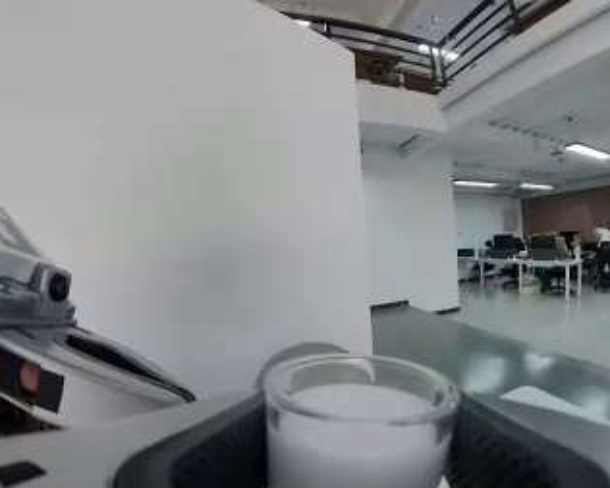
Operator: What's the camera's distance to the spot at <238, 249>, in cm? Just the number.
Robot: 109.5
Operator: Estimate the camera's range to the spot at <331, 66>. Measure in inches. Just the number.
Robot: 51.4
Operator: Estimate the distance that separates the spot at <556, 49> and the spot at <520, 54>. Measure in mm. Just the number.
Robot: 343
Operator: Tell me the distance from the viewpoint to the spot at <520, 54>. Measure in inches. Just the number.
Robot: 73.2
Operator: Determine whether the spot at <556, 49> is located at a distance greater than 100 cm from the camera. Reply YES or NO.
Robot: YES.
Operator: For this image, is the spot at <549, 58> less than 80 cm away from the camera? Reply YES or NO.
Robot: NO.
